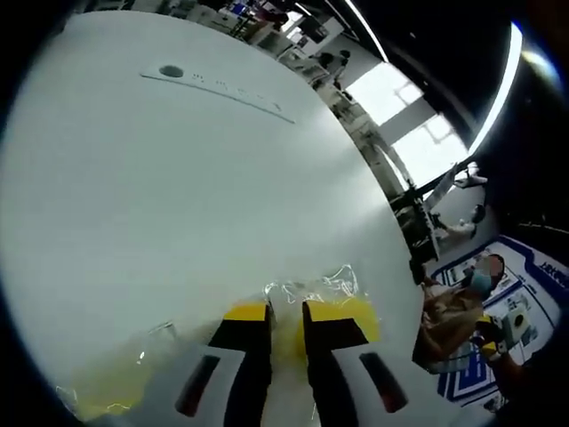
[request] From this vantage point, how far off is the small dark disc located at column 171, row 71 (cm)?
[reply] The depth is 17.1 centimetres.
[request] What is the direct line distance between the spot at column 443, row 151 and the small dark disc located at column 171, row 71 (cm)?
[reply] roughly 516.3 centimetres
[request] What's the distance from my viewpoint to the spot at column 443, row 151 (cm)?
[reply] I'd estimate 323.7 centimetres.
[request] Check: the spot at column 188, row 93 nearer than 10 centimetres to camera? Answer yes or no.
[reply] no
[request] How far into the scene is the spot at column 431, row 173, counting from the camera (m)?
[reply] It's roughly 3.485 metres from the lens.
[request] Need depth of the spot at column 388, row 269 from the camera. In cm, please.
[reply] 34.1 centimetres from the camera.
